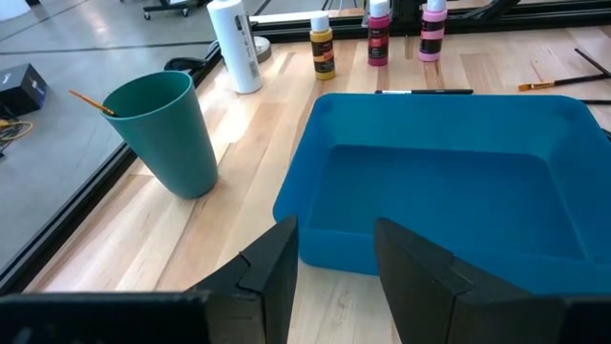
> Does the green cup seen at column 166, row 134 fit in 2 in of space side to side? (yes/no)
no
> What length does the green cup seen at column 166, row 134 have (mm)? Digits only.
134
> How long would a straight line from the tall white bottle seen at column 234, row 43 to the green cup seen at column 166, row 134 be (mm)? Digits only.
224
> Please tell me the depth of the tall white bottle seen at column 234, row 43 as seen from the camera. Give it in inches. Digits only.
17.8
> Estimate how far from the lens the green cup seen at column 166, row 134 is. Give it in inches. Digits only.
11.4
